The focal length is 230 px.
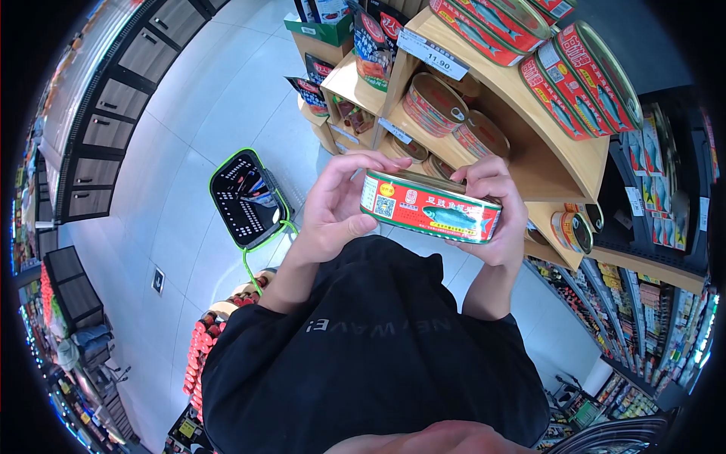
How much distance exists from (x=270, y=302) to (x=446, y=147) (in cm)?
54.0

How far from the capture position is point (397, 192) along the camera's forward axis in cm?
19.6

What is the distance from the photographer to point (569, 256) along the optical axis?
19.64 inches

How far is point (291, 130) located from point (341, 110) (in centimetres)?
88.4

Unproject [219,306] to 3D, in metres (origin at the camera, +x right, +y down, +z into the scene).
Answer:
(-0.754, 0.354, 0.956)

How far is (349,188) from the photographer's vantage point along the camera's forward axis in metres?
0.249

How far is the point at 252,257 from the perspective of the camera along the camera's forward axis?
65.82 inches

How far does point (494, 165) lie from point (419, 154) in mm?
662

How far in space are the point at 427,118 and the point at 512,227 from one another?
375 millimetres

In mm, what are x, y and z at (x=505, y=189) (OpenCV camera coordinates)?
(120, -42, 178)

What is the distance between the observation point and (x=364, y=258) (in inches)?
20.64

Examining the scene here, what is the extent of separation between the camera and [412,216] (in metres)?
0.201

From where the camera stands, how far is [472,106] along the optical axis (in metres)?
0.476

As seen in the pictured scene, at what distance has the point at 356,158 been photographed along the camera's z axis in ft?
0.663

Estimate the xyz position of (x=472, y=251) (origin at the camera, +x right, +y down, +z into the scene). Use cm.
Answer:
(10.6, 1.5, 22.2)

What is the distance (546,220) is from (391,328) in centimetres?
52.4

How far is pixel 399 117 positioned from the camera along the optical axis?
0.525 meters

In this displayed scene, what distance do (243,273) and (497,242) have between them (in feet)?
5.954
